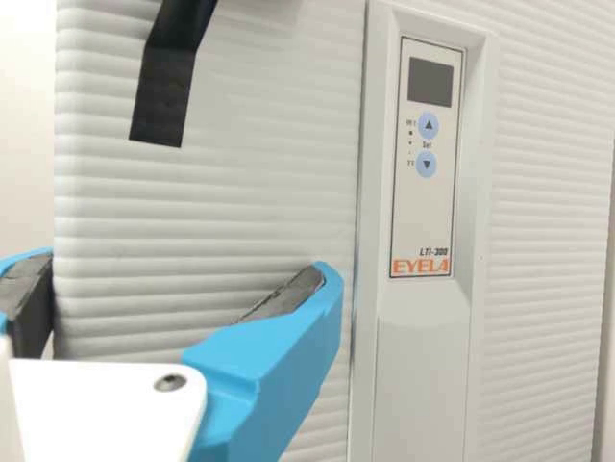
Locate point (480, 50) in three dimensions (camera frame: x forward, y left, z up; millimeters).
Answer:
(153, -61, 63)

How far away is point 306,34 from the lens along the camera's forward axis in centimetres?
12.9

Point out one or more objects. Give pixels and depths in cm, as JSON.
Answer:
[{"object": "door", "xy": [221, 212], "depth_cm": 12.1}]

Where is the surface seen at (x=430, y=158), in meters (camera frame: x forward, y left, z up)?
(0.153, -0.043, 0.025)

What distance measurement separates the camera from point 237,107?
12.1 centimetres

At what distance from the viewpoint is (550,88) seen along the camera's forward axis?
6.66 inches

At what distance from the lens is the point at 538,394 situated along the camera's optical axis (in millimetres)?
177

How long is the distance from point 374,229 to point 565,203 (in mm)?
88

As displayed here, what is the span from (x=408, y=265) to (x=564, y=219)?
7.4 cm

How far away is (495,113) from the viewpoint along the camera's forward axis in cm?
16.0

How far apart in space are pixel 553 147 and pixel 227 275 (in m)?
0.14

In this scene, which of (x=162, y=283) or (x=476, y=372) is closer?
(x=162, y=283)

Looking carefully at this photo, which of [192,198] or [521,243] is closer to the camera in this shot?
[192,198]

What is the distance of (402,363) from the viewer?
153 mm

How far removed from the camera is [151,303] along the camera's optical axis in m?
0.11

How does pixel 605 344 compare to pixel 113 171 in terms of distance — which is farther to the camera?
pixel 605 344

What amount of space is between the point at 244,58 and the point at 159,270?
63mm

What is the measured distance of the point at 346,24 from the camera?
135 mm
